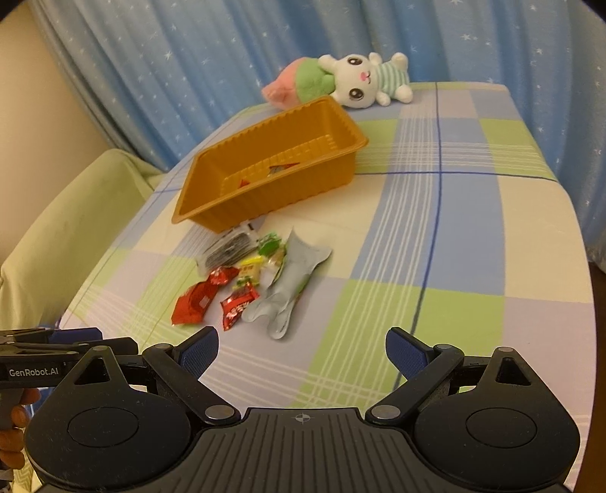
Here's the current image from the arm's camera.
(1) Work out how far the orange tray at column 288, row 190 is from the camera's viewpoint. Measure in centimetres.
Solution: I'd say 35.4cm.
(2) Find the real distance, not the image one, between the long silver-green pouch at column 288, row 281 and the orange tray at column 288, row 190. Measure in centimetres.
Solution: About 14.0cm apart.
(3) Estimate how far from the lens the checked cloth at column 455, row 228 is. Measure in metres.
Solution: 0.261m, roughly.
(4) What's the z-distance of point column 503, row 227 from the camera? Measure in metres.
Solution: I'd say 0.235m.
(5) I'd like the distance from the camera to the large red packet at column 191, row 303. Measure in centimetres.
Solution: The depth is 29.6cm.
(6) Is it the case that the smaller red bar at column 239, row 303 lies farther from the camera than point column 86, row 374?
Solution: Yes
